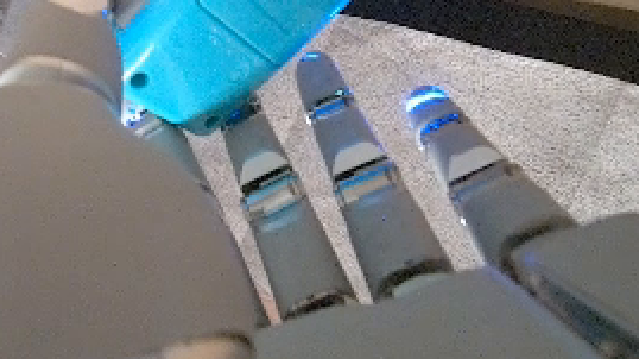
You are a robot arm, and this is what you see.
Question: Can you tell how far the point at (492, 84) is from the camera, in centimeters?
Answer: It's roughly 44.7cm from the lens.

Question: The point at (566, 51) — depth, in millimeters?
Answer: Estimated at 476mm.

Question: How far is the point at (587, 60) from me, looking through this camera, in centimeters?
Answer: I'd say 47.1cm.

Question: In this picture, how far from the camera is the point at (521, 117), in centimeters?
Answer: Estimated at 43.7cm.

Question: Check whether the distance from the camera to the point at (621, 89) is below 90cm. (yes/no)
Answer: yes

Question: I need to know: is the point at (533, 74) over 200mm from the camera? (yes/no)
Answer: yes

